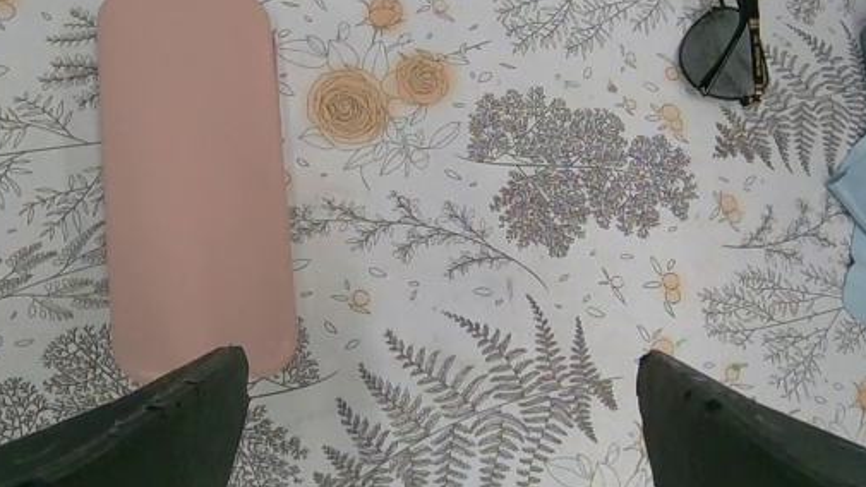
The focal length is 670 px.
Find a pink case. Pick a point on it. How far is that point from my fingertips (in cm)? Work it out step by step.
Where the fingertips would meet: at (437, 366), depth: about 14.9 cm
Pink case: at (196, 179), depth: about 26.5 cm
Forward = object depth - fingertip depth = 26.5 - 14.9 = 11.6 cm
Right of the fingertips: about -9.7 cm
Down from the fingertips: about -5.9 cm
Total distance = sqrt(forward^2 + right^2 + down^2) = sqrt(11.6^2 + (-9.7)^2 + (-5.9)^2) = 16.2 cm
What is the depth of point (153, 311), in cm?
25.2
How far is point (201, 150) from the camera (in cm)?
26.7
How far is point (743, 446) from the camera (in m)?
0.095
